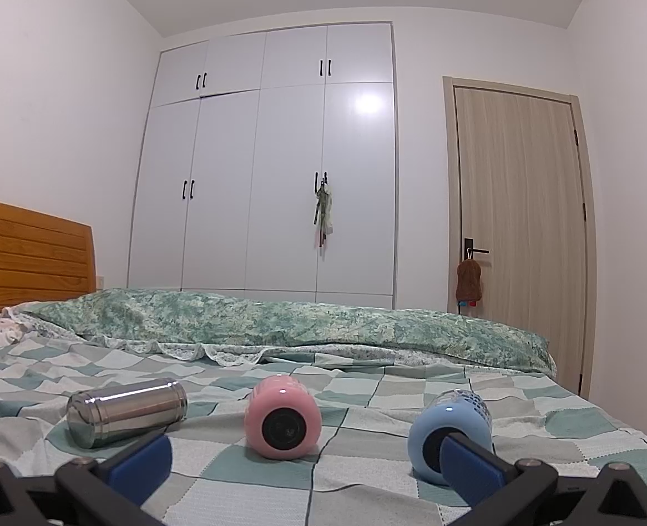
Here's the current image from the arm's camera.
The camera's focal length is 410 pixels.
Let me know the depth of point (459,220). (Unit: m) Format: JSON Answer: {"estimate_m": 2.30}
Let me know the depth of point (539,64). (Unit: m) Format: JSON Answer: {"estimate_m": 2.35}
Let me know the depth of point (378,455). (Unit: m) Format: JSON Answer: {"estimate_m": 0.40}
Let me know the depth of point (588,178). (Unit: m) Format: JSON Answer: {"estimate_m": 2.20}
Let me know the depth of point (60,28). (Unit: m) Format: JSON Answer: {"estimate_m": 1.76}
